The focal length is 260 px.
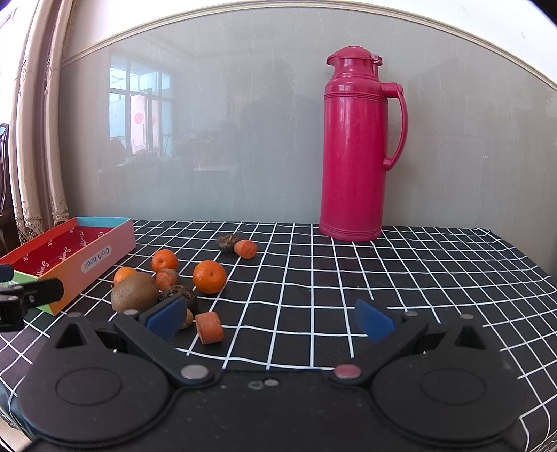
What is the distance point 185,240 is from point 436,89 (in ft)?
2.237

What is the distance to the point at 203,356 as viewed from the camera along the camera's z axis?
0.223 metres

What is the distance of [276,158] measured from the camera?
0.575m

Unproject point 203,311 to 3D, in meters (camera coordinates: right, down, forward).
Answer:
(-0.083, 0.088, 0.289)

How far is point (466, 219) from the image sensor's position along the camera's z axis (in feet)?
1.842

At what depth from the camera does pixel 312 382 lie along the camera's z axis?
0.053 m

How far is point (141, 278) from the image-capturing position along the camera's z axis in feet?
0.882

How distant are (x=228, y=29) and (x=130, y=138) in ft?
1.256

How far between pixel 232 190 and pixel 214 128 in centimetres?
15.7

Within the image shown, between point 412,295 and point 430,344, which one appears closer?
point 430,344

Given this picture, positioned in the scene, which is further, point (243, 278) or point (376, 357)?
point (243, 278)

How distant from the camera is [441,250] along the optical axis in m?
0.439

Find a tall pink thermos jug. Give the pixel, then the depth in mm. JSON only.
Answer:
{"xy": [355, 150], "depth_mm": 441}

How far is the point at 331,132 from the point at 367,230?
0.664 feet

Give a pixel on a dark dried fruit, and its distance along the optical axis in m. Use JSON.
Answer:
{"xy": [228, 242], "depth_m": 0.435}

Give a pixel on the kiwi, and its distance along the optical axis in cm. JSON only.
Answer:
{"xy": [134, 296], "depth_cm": 25.3}

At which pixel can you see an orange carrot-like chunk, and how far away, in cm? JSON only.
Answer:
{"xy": [209, 328], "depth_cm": 23.0}

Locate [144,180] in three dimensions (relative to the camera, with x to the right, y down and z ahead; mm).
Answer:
(-348, -152, 626)

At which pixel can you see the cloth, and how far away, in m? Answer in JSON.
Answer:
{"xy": [418, 278], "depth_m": 0.352}

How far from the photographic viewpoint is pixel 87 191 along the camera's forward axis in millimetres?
655

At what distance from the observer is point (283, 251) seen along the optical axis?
45.2 centimetres

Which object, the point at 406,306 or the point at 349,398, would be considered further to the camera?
the point at 406,306
